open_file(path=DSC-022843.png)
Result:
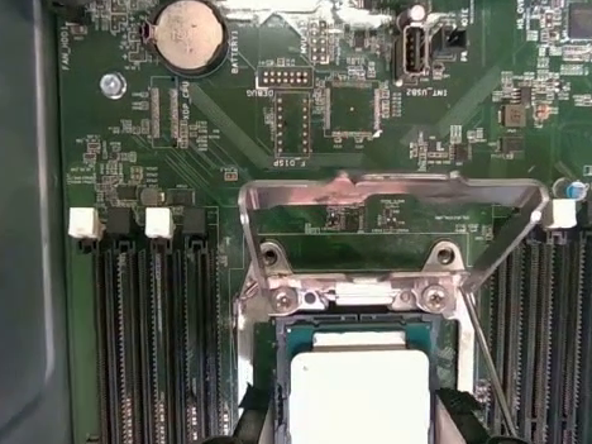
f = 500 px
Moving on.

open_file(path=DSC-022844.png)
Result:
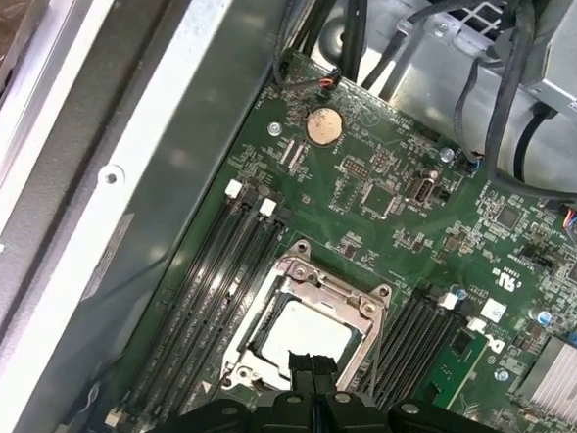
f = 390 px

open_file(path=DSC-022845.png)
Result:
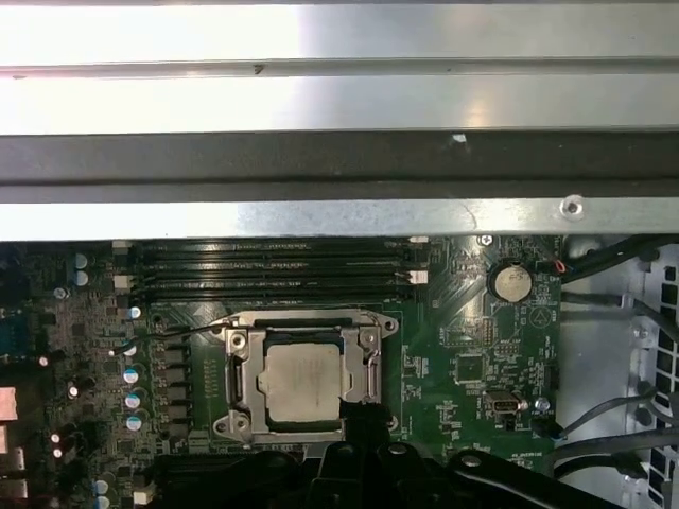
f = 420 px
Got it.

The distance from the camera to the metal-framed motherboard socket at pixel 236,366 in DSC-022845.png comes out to 22.9 centimeters.
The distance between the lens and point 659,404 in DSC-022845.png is 24.6 centimeters.
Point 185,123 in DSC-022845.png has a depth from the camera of 24.2 centimeters.
